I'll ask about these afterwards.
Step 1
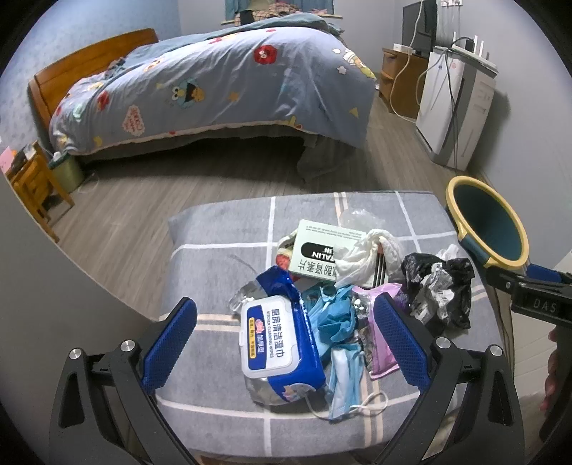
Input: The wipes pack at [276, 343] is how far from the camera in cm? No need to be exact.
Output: I'd say 21 cm.
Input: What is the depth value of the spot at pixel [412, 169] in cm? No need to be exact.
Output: Close to 85 cm.
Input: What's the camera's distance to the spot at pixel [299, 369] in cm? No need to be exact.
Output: 18 cm.
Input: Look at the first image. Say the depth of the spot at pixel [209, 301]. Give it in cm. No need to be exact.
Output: 28 cm from the camera.
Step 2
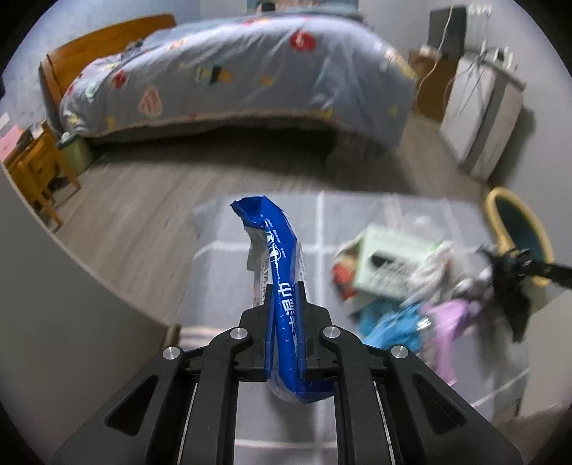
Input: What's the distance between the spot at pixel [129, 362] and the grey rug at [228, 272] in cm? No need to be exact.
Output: Around 23 cm.
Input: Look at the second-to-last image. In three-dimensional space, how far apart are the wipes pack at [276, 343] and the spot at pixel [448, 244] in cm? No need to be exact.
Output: The distance is about 33 cm.
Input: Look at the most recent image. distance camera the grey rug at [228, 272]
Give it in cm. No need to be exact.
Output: Close to 27 cm.
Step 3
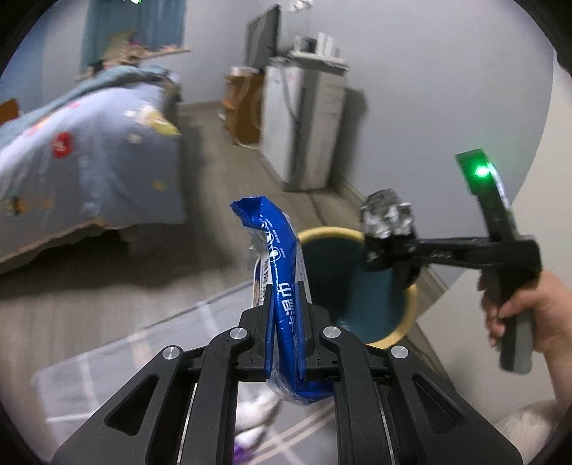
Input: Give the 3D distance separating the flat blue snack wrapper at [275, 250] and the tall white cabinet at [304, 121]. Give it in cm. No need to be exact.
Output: 82 cm
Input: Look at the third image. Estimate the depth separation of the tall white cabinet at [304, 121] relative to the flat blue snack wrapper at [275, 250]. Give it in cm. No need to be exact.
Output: The tall white cabinet at [304, 121] is farther by 66 cm.
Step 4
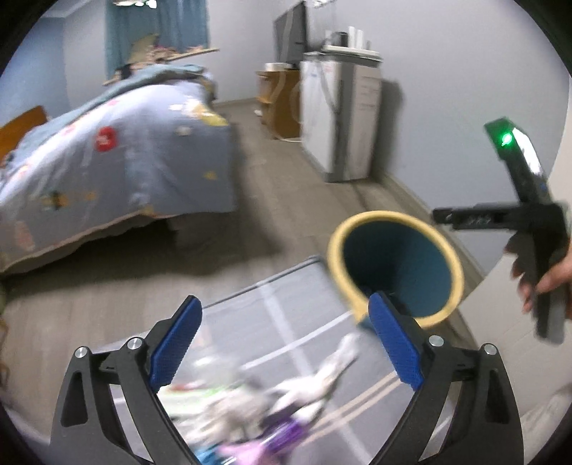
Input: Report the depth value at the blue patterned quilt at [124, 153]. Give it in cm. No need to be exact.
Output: It's roughly 44 cm from the lens.
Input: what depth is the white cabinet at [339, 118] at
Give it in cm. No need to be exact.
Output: It's 79 cm away.
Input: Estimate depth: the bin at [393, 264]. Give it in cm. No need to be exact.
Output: The bin at [393, 264] sits about 49 cm away.
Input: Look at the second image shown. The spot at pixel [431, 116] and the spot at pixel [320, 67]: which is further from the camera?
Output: It would be the spot at pixel [431, 116].
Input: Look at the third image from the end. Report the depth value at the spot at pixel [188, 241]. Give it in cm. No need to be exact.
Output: Its depth is about 58 cm.
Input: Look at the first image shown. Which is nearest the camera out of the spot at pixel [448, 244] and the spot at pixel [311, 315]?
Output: It looks like the spot at pixel [311, 315] is nearer.
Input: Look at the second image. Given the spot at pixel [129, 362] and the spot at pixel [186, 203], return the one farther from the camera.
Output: My answer is the spot at pixel [186, 203].
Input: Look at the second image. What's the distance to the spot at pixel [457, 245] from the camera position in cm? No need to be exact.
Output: 29 cm from the camera.
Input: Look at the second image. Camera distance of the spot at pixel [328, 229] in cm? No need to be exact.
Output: 31 cm or so.
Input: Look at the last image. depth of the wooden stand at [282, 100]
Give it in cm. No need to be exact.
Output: Depth: 124 cm.
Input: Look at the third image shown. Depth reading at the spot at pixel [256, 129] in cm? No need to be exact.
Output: Its depth is about 135 cm.
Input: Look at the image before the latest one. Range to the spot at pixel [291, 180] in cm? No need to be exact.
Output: Somewhere near 98 cm.
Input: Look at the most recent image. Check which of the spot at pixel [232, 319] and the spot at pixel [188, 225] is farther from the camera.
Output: Probably the spot at pixel [188, 225].
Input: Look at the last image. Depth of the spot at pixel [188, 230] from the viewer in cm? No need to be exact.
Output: About 66 cm from the camera.
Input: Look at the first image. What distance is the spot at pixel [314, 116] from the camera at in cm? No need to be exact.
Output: Around 59 cm.
